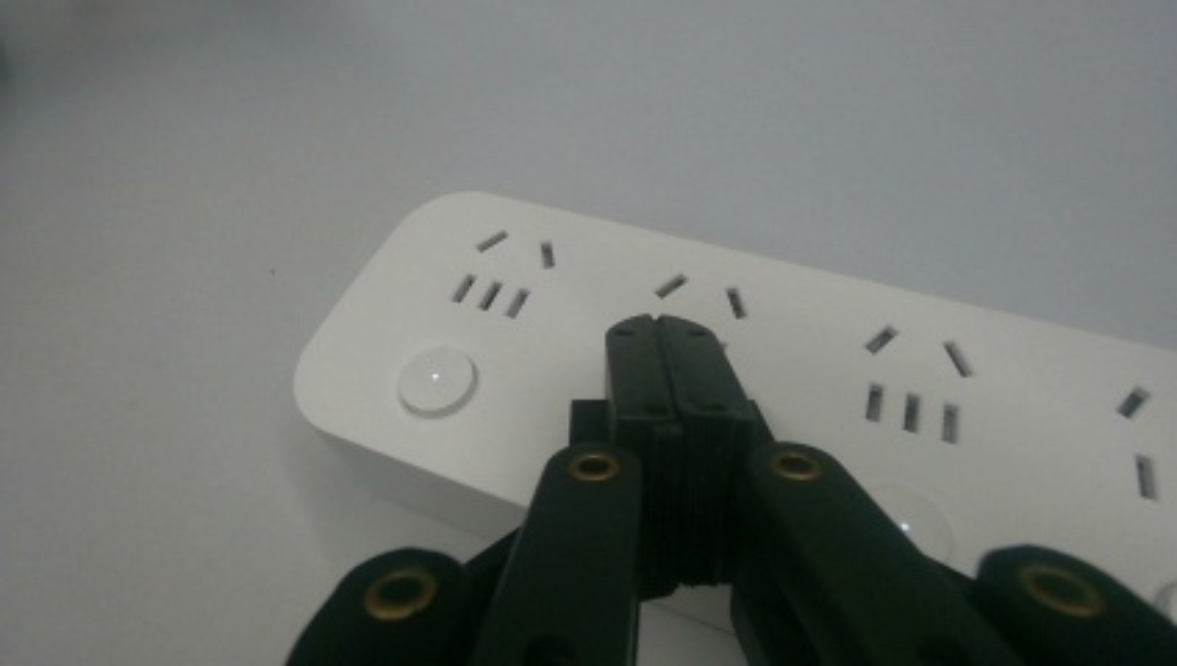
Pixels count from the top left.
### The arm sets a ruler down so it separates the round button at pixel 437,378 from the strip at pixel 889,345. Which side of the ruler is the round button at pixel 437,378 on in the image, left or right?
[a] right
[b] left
b

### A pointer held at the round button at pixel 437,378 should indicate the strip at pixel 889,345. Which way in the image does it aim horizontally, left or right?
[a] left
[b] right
b

